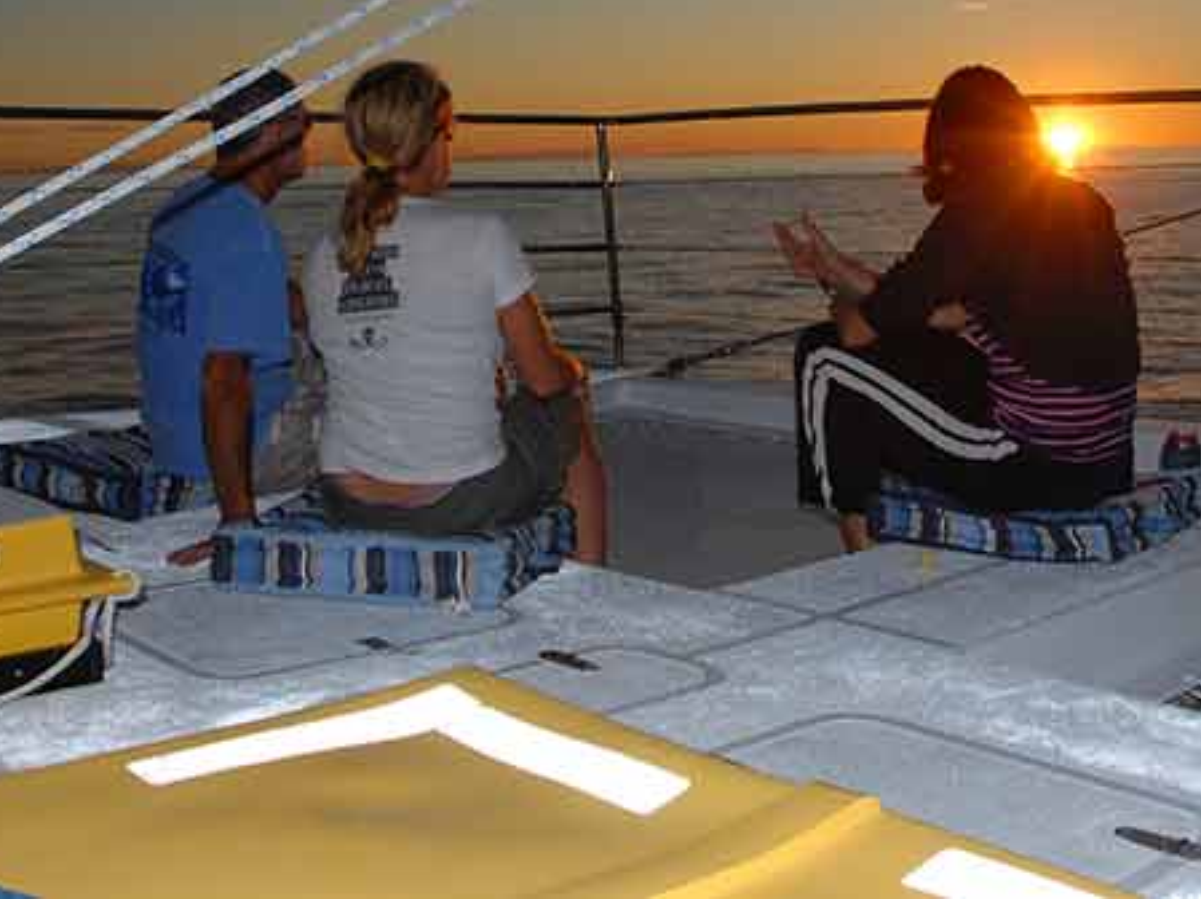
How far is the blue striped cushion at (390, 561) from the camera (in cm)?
186.8
